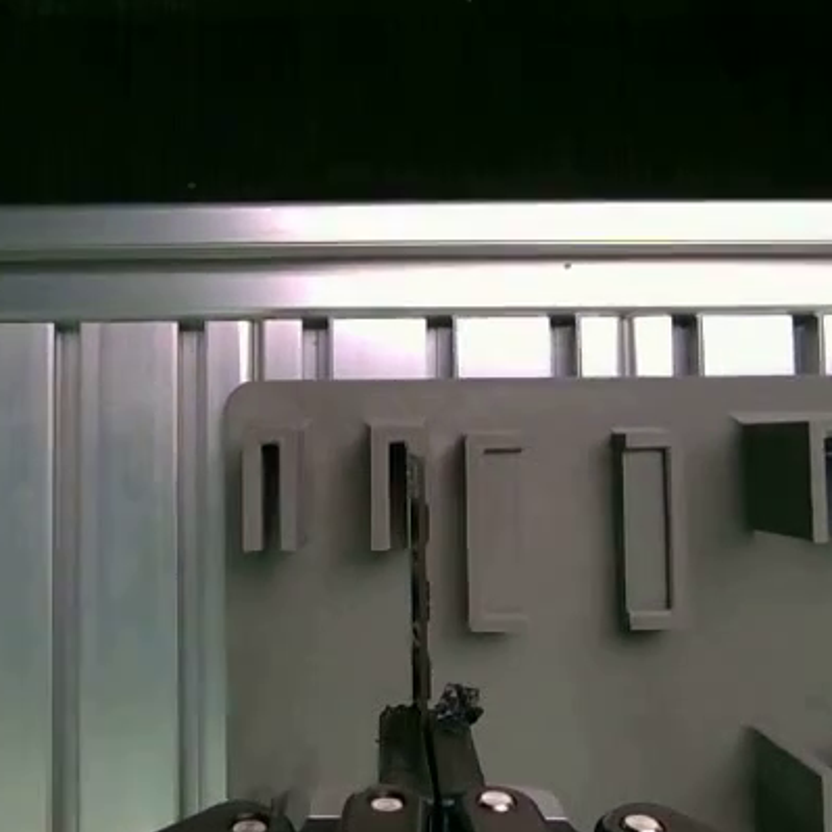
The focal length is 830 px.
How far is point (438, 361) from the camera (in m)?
0.263
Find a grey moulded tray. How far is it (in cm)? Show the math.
Location: (659, 549)
Opposite edges: (593, 380), (593, 820)
Span in pixels = 820 - 380 = 440 px
True span: about 13.4 cm
Depth = focal length * true span / span in pixels = 830 * 13.4 / 440 = 25.3 cm
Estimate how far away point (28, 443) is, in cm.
25.9
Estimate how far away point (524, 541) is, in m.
0.253
